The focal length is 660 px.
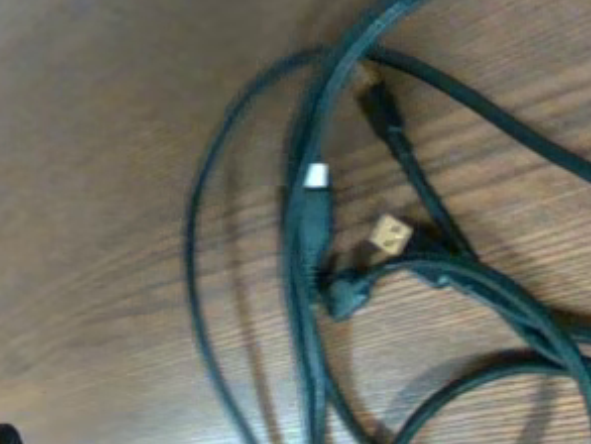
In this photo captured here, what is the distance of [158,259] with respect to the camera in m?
0.316

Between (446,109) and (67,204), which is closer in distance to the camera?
(446,109)

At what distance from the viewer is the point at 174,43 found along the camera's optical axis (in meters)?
0.294

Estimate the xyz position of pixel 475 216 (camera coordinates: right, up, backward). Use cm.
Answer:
(6.3, 0.2, -22.7)

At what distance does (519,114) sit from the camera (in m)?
0.214

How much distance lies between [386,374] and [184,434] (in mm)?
121

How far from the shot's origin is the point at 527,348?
0.223m

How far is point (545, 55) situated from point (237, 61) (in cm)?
12.6

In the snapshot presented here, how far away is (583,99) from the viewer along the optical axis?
0.665ft

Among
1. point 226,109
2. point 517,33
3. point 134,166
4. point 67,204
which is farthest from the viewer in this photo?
point 67,204

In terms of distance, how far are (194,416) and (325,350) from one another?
0.087 metres

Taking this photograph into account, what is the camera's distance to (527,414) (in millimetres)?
226

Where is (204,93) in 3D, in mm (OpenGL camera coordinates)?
(-39, 56, -288)

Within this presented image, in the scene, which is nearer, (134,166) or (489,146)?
(489,146)

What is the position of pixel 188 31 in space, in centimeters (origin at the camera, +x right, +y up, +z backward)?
(-4.7, 8.3, -28.9)

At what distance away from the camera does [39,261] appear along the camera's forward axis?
14.52 inches

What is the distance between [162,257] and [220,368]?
60mm

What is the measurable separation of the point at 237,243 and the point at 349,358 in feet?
0.231

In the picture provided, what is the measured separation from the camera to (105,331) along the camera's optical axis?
1.133 feet

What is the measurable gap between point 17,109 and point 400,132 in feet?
0.756

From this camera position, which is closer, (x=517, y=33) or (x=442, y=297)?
(x=517, y=33)

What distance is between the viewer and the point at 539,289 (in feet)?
0.715

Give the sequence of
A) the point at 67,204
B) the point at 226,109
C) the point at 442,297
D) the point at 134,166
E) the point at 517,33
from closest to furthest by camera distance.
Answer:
the point at 517,33 → the point at 442,297 → the point at 226,109 → the point at 134,166 → the point at 67,204
